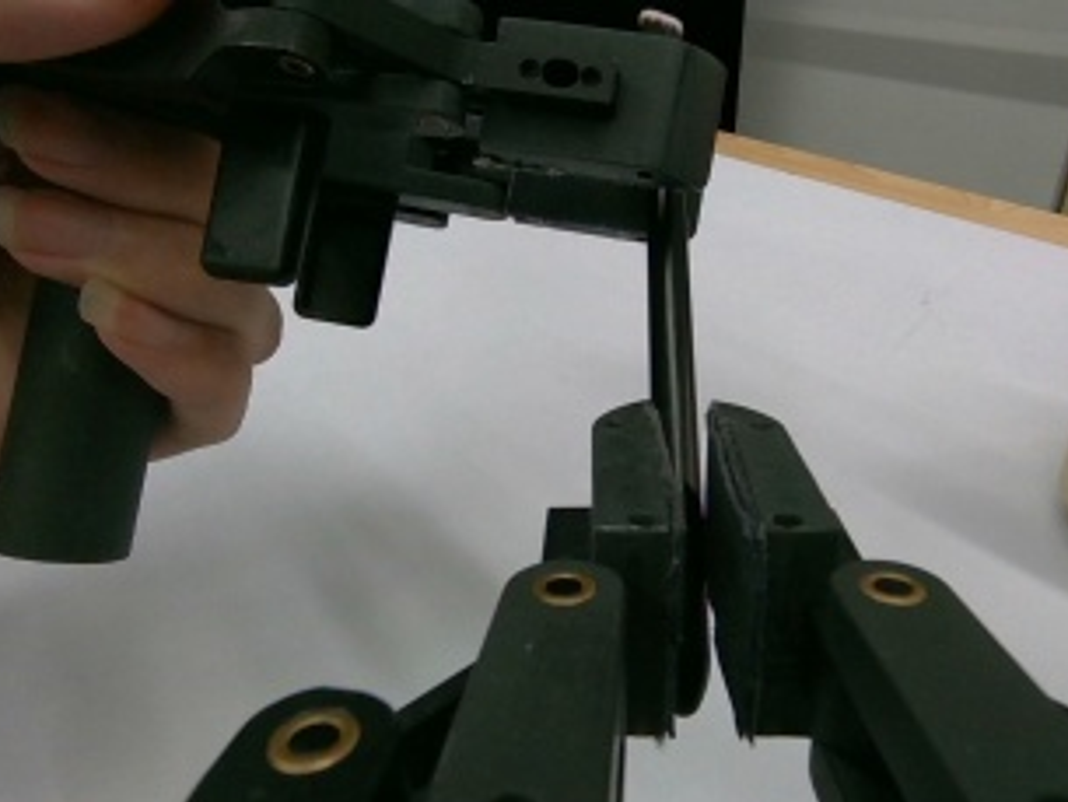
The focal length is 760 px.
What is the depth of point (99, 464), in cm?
14.9
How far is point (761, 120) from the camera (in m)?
1.752
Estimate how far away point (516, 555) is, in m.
0.238
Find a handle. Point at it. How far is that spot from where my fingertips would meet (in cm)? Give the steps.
Where the fingertips would meet: pixel (675, 463), depth: about 11.2 cm
Handle: pixel (89, 411), depth: about 14.7 cm
Ahead = object depth - fingertip depth = 14.7 - 11.2 = 3.5 cm
Right of the fingertips: about -11.1 cm
Down from the fingertips: about -0.8 cm
Total distance = sqrt(ahead^2 + right^2 + down^2) = sqrt(3.5^2 + (-11.1)^2 + (-0.8)^2) = 11.7 cm
